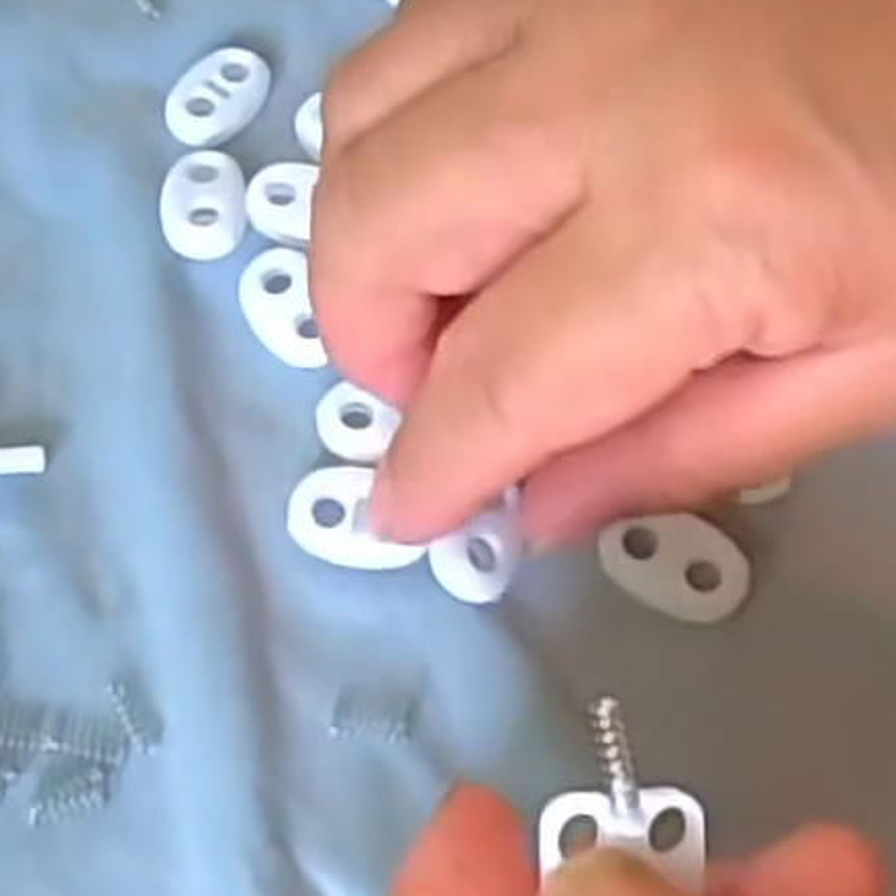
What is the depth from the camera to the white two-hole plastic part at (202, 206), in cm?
25.2
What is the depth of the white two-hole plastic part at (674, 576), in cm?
21.5
